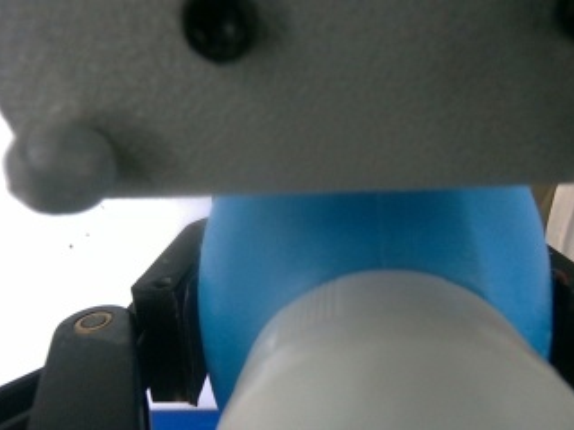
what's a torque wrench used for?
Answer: Tightening fasteners to a set torque.
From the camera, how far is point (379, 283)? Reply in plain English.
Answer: About 5.6 cm.
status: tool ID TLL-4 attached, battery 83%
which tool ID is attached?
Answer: TLL-4
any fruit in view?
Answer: No, none visible.
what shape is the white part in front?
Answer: It looks like a rounded cylinder that narrows slightly toward its far end.
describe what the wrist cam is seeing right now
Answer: A blue rounded object with a whitish, cap-like part sits very close to the camera, between black gripper parts. A textured grey plate with dark screw holes or fasteners covers the top of the view. The background at left is bright white.
